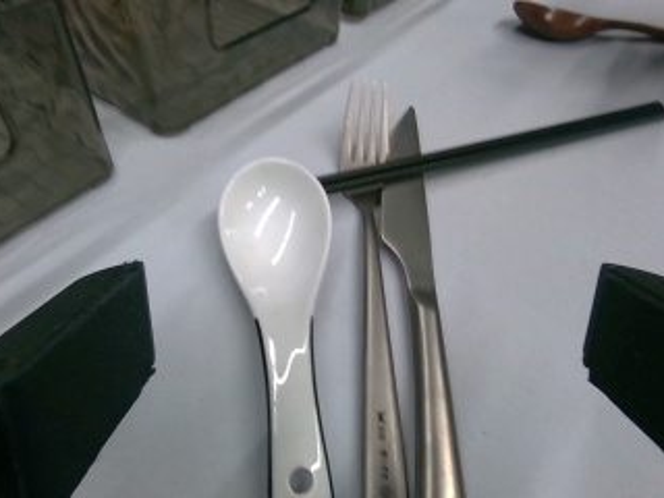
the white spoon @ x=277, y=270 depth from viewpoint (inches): 6.2
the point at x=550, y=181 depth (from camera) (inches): 8.8
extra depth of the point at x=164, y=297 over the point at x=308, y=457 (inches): 1.6
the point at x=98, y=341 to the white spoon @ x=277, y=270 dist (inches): 3.6
